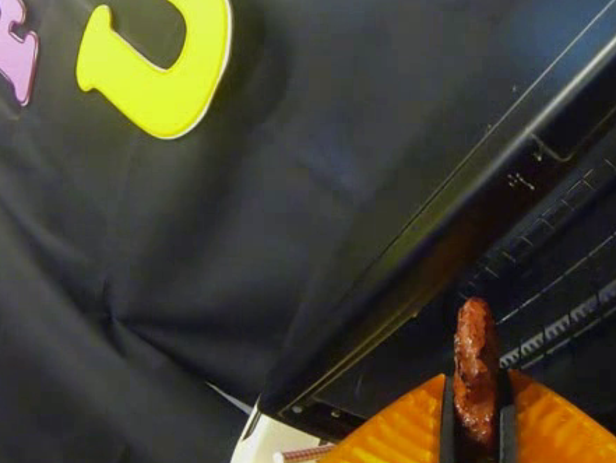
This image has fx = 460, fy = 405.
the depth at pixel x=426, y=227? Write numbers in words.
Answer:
twelve centimetres
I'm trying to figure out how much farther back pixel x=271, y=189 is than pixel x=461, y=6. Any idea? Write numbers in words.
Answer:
twenty-six centimetres
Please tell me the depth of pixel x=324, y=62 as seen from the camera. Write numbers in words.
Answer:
forty-eight centimetres
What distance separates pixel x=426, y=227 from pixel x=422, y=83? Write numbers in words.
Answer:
thirty-eight centimetres
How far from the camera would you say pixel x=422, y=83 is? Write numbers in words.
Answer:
forty-five centimetres
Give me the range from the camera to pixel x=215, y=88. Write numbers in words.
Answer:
fifty-seven centimetres
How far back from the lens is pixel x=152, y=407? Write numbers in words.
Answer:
one hundred centimetres
